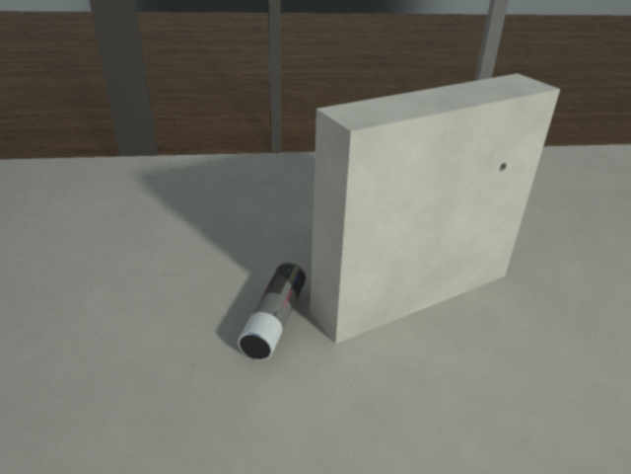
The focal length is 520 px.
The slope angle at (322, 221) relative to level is 90°.
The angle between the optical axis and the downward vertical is 56°.
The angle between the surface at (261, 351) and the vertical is 0°.
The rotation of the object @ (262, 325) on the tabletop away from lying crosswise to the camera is 75°.
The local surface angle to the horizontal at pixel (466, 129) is 90°.
